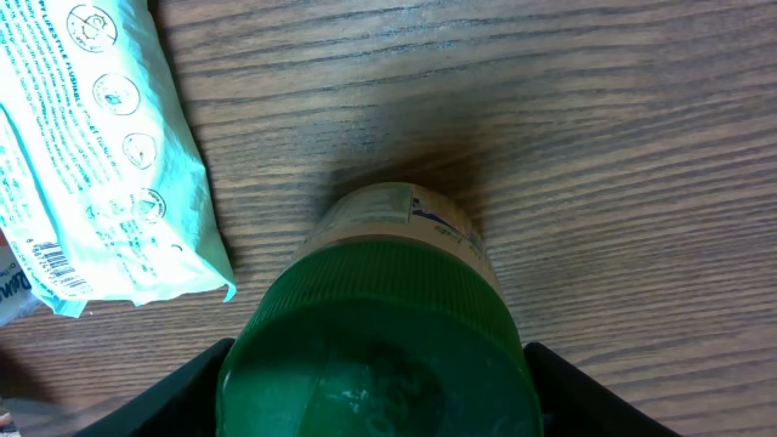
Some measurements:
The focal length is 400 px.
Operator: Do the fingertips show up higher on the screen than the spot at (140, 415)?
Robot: yes
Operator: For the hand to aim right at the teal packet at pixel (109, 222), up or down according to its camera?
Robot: up
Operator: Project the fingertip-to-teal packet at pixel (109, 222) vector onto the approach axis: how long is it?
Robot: about 5 centimetres
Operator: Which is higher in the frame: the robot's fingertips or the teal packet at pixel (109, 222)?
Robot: the teal packet at pixel (109, 222)
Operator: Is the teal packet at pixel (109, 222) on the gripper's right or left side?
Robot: left
